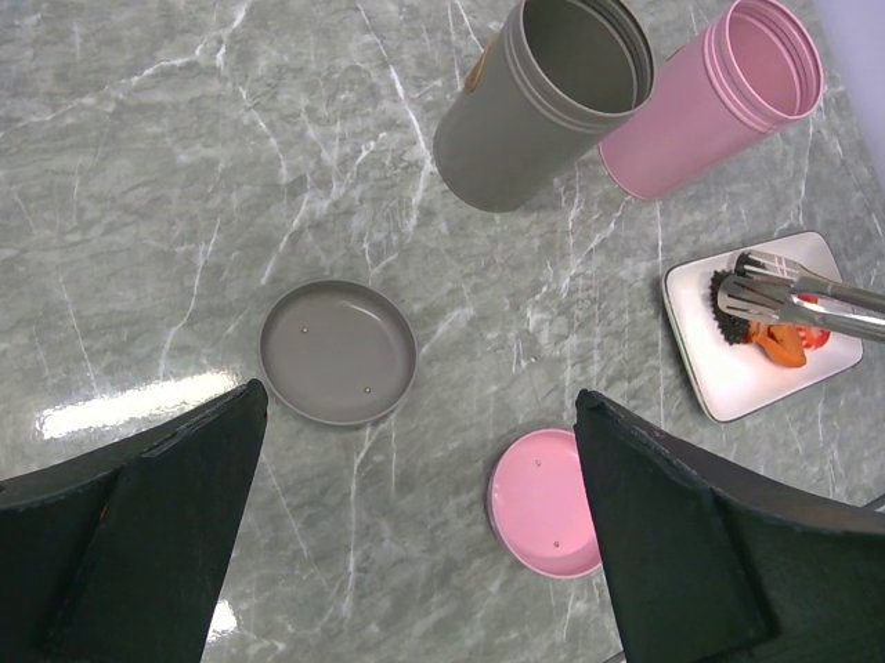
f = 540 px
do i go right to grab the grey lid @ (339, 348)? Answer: nope
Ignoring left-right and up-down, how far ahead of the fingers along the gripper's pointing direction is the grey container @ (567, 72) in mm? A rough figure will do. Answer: ~346mm
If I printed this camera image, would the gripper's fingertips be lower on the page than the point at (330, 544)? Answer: nope
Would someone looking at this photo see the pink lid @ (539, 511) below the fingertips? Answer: yep
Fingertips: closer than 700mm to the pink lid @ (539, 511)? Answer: yep
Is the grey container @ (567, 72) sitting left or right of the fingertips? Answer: right
